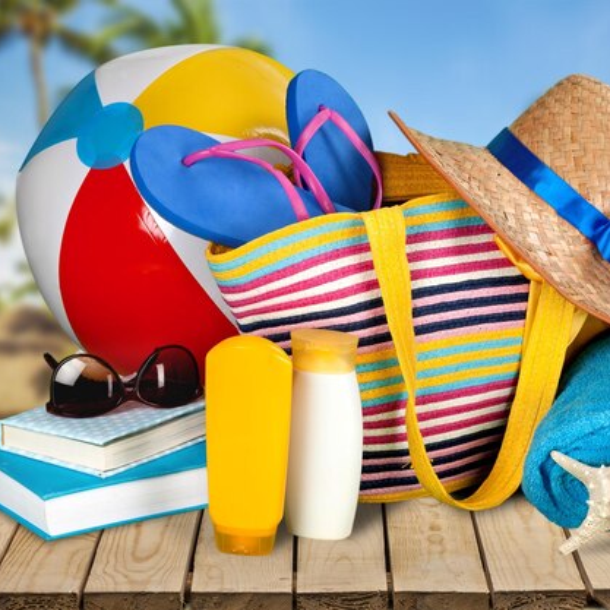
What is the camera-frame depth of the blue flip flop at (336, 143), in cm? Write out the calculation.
Opposite edges: (290, 80), (377, 200)
Actual span across the line of sight ≈ 20.0 cm
Apparent span = √((377 - 290)² + (200 - 80)²) = 148 px
Focal length ≈ 1180 px
Depth = focal length × actual span / apparent span = 1180 × 20.0 / 148 = 159.5 cm
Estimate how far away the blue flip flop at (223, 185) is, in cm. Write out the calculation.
Opposite edges: (141, 134), (289, 225)
Actual span across the line of sight ≈ 20.9 cm
Apparent span = √((289 - 141)² + (225 - 134)²) = 174 px
Depth = focal length × actual span / apparent span = 1180 × 20.9 / 174 = 141.7 cm
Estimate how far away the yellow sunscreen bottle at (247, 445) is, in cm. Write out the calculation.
Opposite edges: (247, 334), (247, 555)
Actual span across the line of sight ≈ 24.7 cm
Apparent span = 555 - 334 = 221 px
Depth = focal length × actual span / apparent span = 1180 × 24.7 / 221 = 131.9 cm
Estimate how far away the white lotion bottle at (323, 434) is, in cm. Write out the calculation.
Opposite edges: (329, 330), (322, 540)
Actual span across the line of sight ≈ 24.3 cm
Apparent span = √((329 - 322)² + (540 - 330)²) = 210 px
Depth = focal length × actual span / apparent span = 1180 × 24.3 / 210 = 136.5 cm
